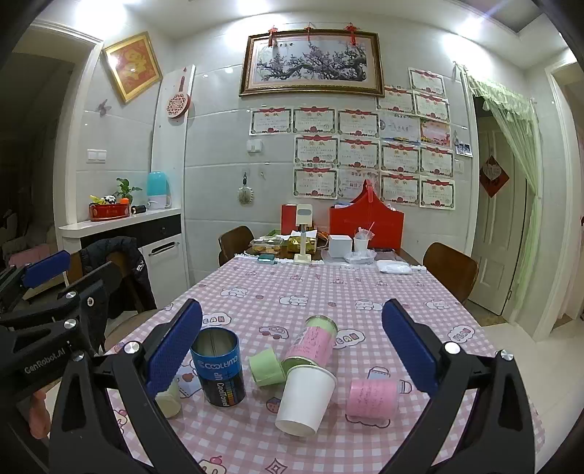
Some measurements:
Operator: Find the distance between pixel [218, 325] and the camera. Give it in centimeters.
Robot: 45.6 cm
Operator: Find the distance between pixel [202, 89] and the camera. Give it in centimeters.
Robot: 134.2 cm
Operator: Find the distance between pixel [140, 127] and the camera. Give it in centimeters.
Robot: 129.0 cm
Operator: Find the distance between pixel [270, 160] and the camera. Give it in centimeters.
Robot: 137.8 cm
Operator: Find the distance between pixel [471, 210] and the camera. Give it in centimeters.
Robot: 118.9 cm
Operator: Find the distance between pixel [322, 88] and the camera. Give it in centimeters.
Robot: 120.3 cm
